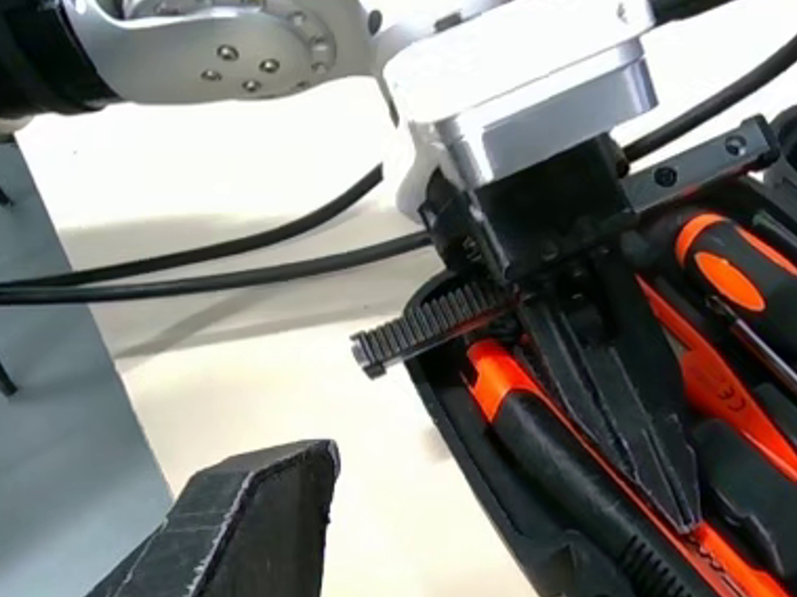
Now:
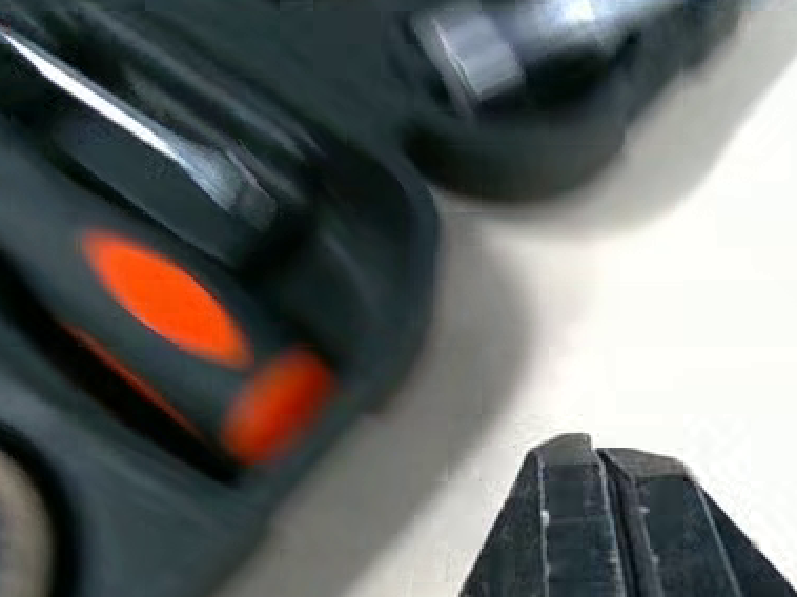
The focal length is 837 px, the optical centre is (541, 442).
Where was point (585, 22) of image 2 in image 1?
out of view
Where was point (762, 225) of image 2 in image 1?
out of view
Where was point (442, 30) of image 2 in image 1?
out of view
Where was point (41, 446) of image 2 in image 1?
out of view
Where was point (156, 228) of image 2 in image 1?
out of view
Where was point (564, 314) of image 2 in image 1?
out of view
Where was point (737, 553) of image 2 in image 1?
on the gripper
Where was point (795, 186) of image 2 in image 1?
out of view
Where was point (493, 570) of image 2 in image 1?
on the gripper
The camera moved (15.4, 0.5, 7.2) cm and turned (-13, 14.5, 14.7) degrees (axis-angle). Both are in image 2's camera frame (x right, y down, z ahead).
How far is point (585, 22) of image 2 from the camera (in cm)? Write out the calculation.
In image 1: out of view, so can't triangulate
Depth ≈ 17.7 cm
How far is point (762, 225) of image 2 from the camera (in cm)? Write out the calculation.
In image 1: out of view, so can't triangulate
Depth ≈ 18.0 cm
